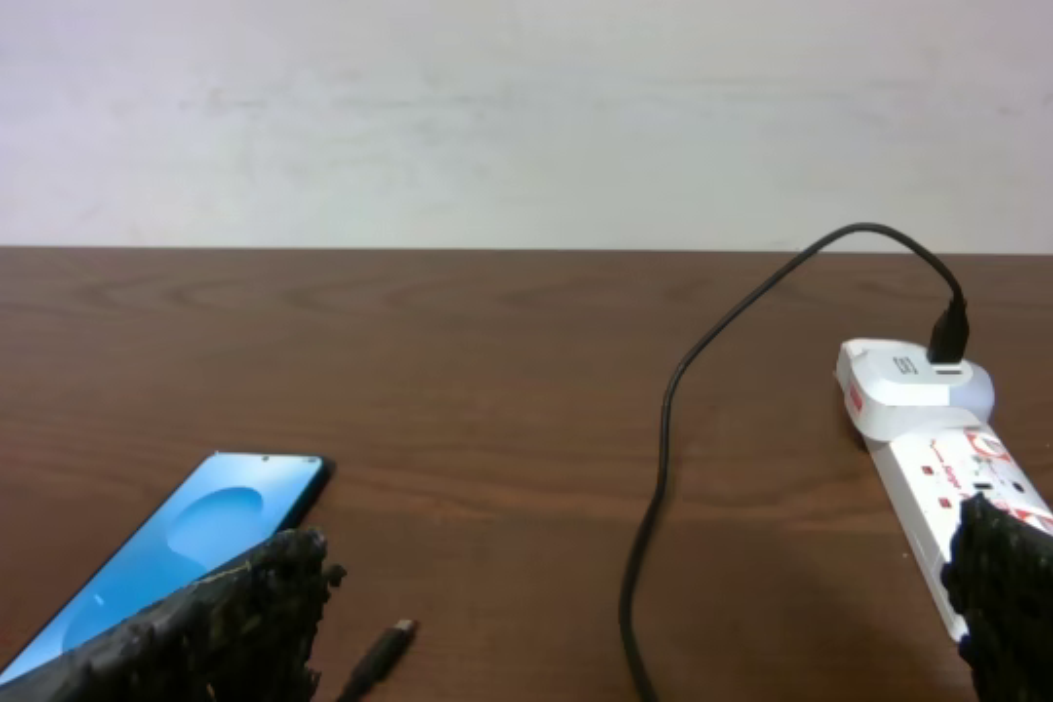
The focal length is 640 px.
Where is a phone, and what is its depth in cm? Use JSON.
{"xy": [244, 496], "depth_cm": 32.7}
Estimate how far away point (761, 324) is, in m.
0.484
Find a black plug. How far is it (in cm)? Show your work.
Pixel: (946, 348)
Edge pixels: (943, 363), (958, 297)
Size in the image = sqrt((958 - 943)^2 + (363 - 297)^2) = 68 px
True size ≈ 3.6 cm
Distance = focal length * true size / size in the image = 640 * 3.6 / 68 = 33.9 cm
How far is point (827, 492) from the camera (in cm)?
33.2
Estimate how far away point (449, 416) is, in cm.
39.5
